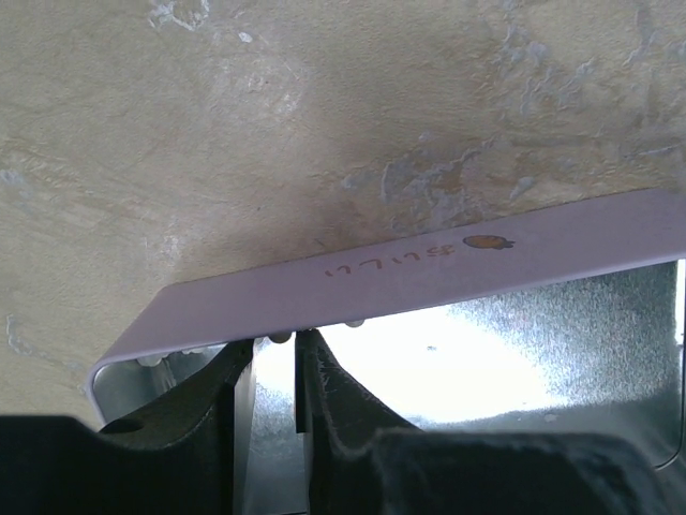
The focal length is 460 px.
Let me know the depth of the point at (x=394, y=35). Reply in plain English.

Looking through the camera, the point at (x=394, y=35) is about 141 millimeters away.

Say the depth of the point at (x=382, y=203). Reply in plain English.

From where the picture was taken, the point at (x=382, y=203) is about 157 millimeters away.

How far does the camera sit from the point at (x=635, y=277)? Reply in plain English.

The distance from the camera to the point at (x=635, y=277) is 165 millimeters.

How far back from the lens is the point at (x=254, y=96)? Reply in plain English.

From the lens, the point at (x=254, y=96) is about 145 millimeters away.

Looking at this photo, what's the depth of the point at (x=139, y=388)? Reply in plain English.

The point at (x=139, y=388) lies at roughly 144 millimeters from the camera.

Depth estimate for the point at (x=548, y=361), please. Reply in plain English.

The depth of the point at (x=548, y=361) is 175 millimeters.

What's the depth to the point at (x=538, y=162)? Reply in plain English.

The point at (x=538, y=162) has a depth from the camera of 154 millimeters.

Estimate the true distance between the point at (x=139, y=388) and the point at (x=254, y=96). Reply in plain English.

Measured point to point, the point at (x=139, y=388) and the point at (x=254, y=96) are 101 millimeters apart.

